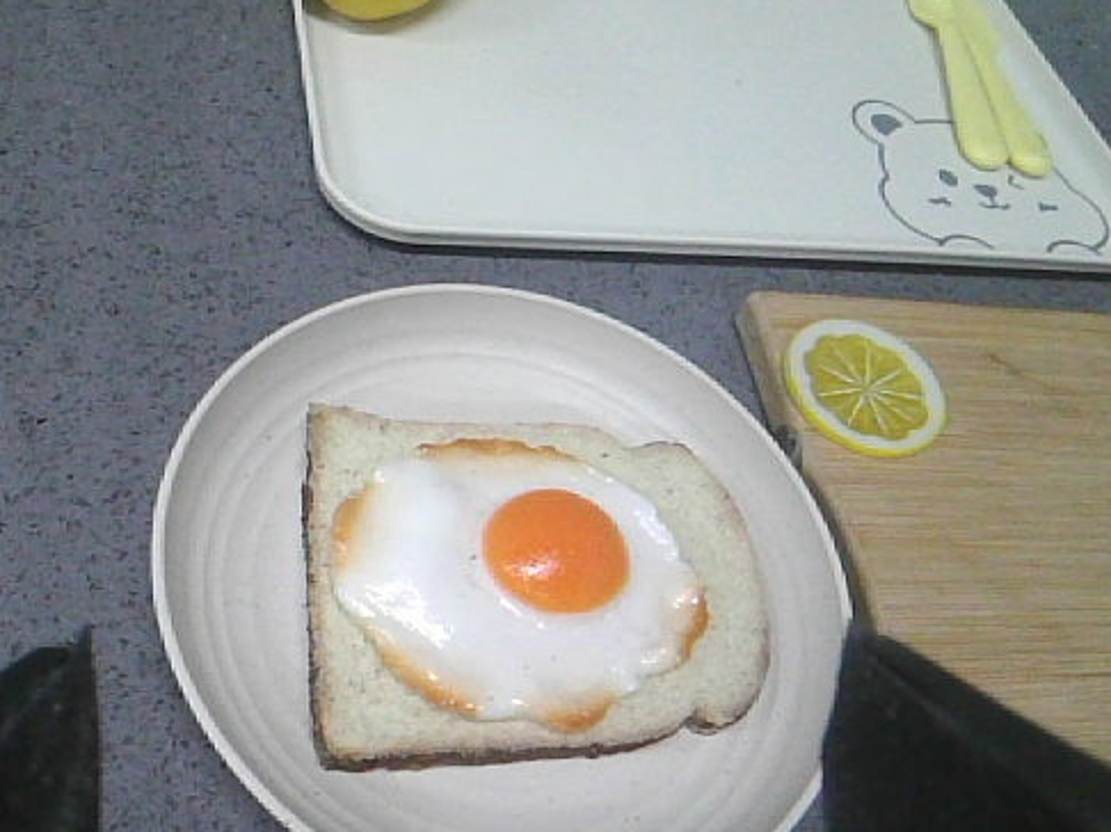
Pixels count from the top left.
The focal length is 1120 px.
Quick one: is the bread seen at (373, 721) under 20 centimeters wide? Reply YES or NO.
YES
